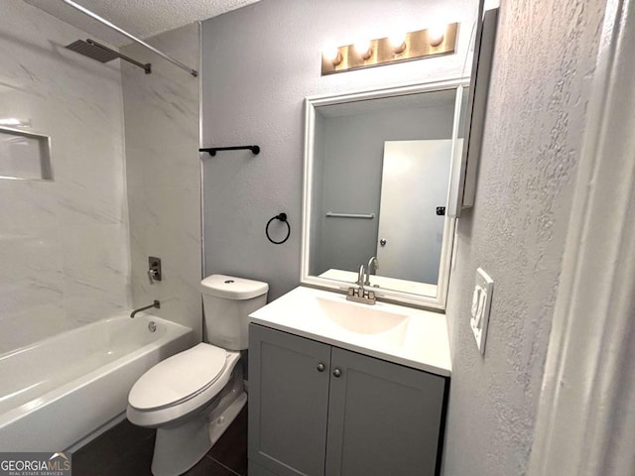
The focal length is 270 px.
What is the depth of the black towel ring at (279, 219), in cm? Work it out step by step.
Opposite edges: (280, 212), (280, 244)
Physical size ≈ 19.0 cm
Size in the image = 244 - 212 = 32 px
Distance = focal length × physical size / size in the image = 270 × 19.0 / 32 = 160.3 cm
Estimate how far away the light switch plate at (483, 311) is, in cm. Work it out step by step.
Opposite edges: (487, 273), (477, 350)
Physical size ≈ 14.1 cm
Size in the image = √((487 - 477)² + (350 - 273)²) = 78 px
Distance = focal length × physical size / size in the image = 270 × 14.1 / 78 = 48.8 cm
